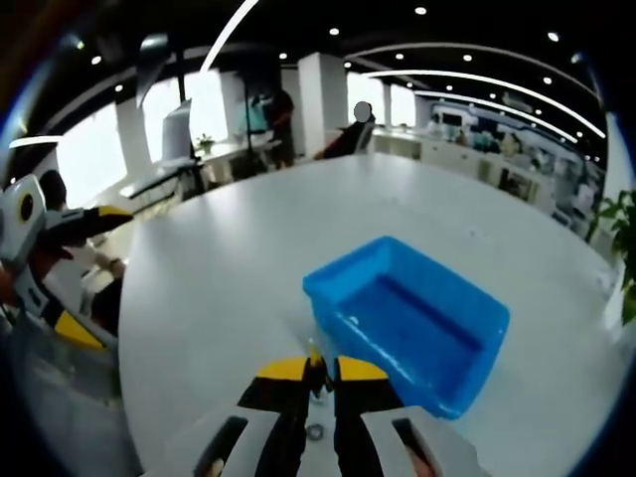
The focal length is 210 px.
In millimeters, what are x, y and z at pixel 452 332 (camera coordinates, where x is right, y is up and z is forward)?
(137, -81, 176)

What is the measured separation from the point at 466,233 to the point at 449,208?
114mm

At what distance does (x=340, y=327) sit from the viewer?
0.162 meters

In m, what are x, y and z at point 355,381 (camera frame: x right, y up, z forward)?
(0.015, -0.055, 0.078)

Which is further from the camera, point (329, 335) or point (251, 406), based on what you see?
point (329, 335)

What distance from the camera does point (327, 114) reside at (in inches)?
109.37

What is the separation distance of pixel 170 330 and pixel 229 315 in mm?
83

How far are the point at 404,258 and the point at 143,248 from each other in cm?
51.6

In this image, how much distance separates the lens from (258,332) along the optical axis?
0.656ft

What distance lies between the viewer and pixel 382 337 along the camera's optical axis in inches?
7.31

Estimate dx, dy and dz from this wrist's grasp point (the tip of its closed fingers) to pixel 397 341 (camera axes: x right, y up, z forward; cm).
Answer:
(7.0, -2.2, 5.4)

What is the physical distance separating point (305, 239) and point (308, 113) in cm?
306.8

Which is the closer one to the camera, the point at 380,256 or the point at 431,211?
the point at 380,256

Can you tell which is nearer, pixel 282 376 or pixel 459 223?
pixel 282 376

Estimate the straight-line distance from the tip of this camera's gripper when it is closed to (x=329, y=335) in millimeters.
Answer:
68

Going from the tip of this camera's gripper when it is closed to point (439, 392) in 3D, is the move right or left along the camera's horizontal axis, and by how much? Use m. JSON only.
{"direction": "right", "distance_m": 0.099}

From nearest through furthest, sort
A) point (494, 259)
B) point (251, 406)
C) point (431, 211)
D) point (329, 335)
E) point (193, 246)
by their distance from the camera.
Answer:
1. point (251, 406)
2. point (329, 335)
3. point (494, 259)
4. point (193, 246)
5. point (431, 211)

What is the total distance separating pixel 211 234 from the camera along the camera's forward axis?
1.233 ft

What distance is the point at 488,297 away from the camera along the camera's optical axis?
0.479ft

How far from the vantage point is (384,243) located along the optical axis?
0.756 feet

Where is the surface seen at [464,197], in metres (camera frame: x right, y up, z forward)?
(0.408, 0.160, 0.479)

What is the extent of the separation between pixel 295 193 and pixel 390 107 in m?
4.572

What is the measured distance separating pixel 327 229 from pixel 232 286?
18.4cm

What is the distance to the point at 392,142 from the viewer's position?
245.6cm

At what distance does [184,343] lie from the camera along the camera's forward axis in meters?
0.183

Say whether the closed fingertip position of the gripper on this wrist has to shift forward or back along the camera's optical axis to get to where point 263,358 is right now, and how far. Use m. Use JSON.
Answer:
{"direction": "forward", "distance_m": 0.050}

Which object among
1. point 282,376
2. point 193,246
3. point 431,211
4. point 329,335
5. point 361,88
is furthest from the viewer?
point 361,88
